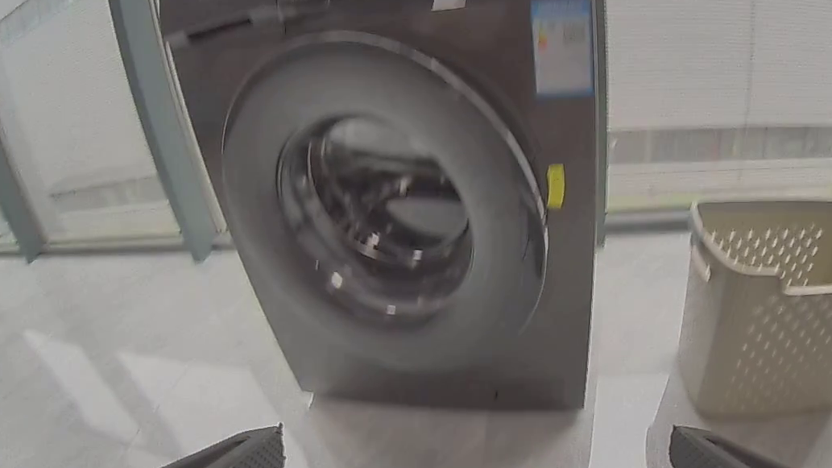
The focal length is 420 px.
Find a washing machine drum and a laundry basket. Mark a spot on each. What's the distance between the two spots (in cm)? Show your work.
Washing machine drum: at (382, 202), depth: about 62.8 cm
Laundry basket: at (769, 296), depth: about 53.3 cm
Gap across the image: about 59.2 cm
Depth gap = 62.8 - 53.3 = 9.5 cm
Straight-line distance = sqrt(gap across the image^2 + depth gap^2) = sqrt(59.2^2 + 9.5^2) = 60.0 cm
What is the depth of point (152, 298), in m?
1.272
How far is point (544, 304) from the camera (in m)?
0.623
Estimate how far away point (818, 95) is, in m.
1.090
